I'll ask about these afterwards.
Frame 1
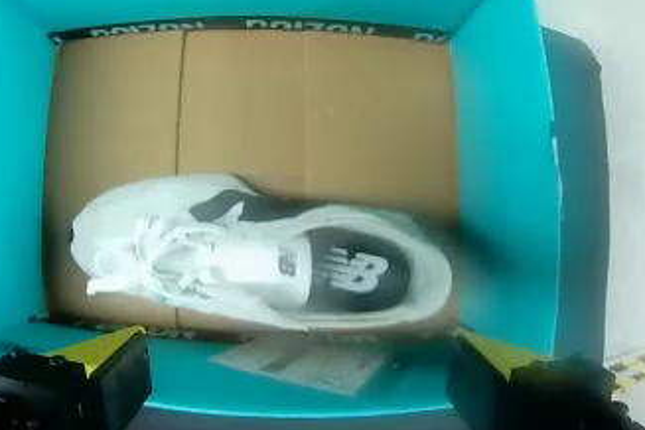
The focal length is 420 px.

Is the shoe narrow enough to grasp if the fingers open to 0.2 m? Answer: yes
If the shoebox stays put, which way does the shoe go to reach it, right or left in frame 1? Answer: right
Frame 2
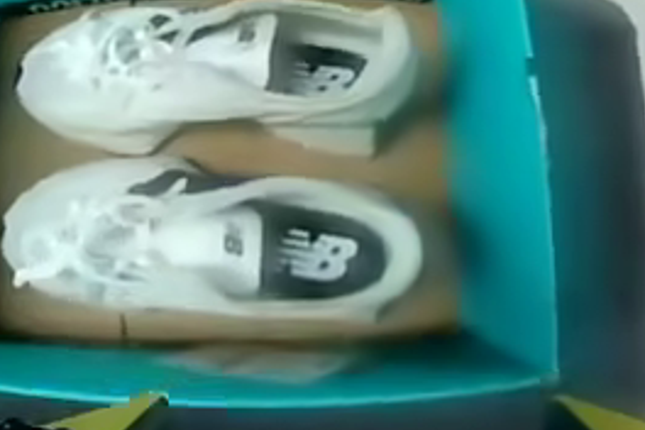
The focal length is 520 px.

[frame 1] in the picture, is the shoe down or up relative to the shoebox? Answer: down
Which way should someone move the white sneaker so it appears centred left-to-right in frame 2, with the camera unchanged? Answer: right
